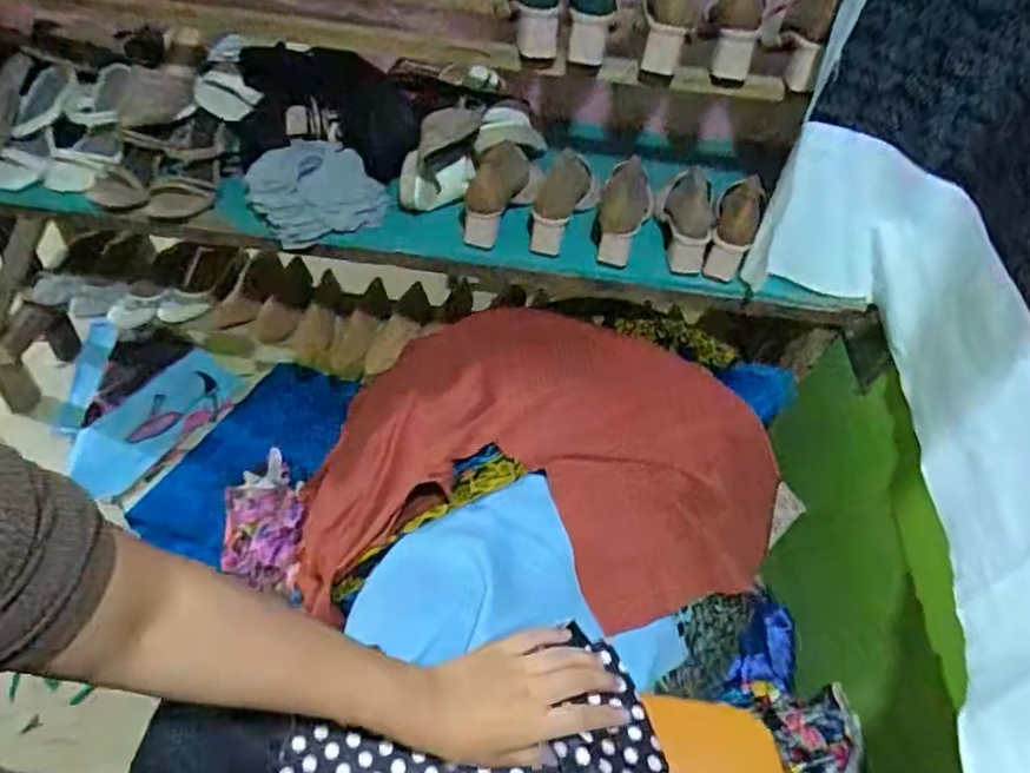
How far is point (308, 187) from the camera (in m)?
1.024
